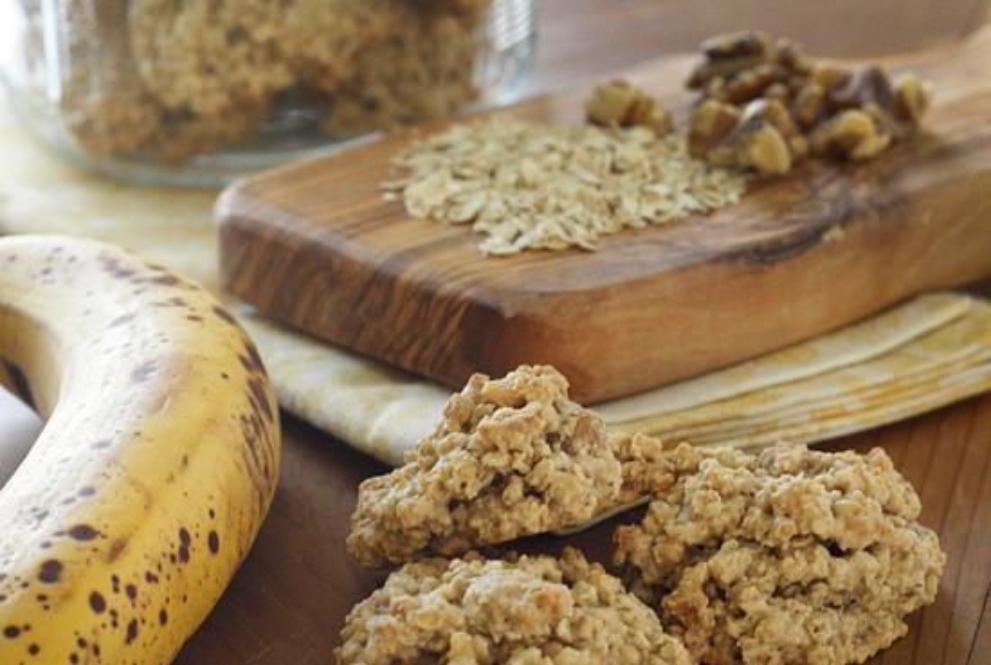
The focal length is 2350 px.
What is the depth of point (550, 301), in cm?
52.8
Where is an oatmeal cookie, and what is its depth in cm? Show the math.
Pixel: (505, 617)
Edge pixels: (350, 613), (681, 646)
Span in the image = sqrt((681 - 350)^2 + (646 - 613)^2) = 333 px
Actual span ≈ 6.0 cm
Distance from the camera = focal length * actual span / span in the image = 2350 * 6.0 / 333 = 42.3 cm
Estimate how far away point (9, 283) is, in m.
0.521
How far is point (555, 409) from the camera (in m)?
0.452
